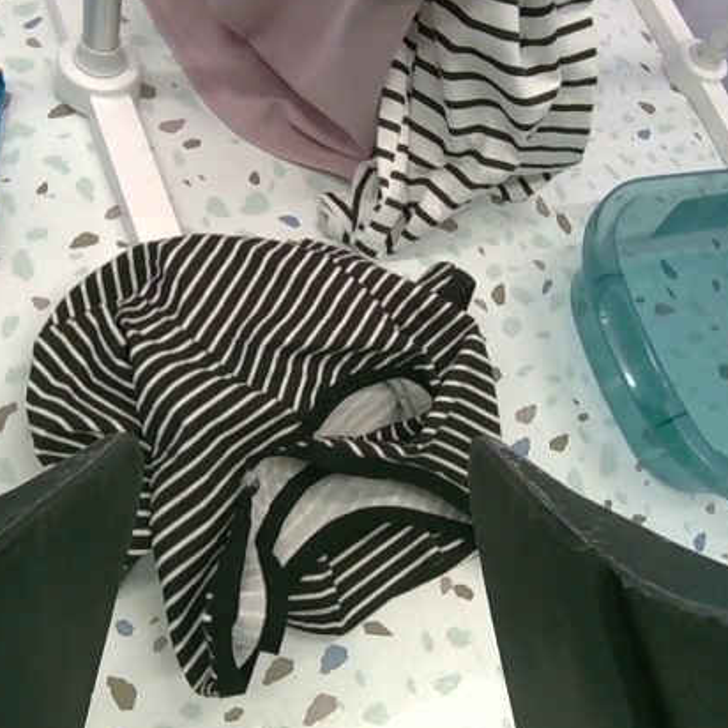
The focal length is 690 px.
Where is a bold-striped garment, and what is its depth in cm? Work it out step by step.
Position in the image: (304, 391)
Opposite edges: (177, 238), (391, 596)
Apparent span = sqrt((391 - 177)^2 + (596 - 238)^2) = 417 px
True span ≈ 24.4 cm
Depth = focal length * true span / apparent span = 690 * 24.4 / 417 = 40.4 cm
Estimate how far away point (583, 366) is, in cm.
52.7
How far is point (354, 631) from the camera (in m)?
0.399
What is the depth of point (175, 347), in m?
0.367
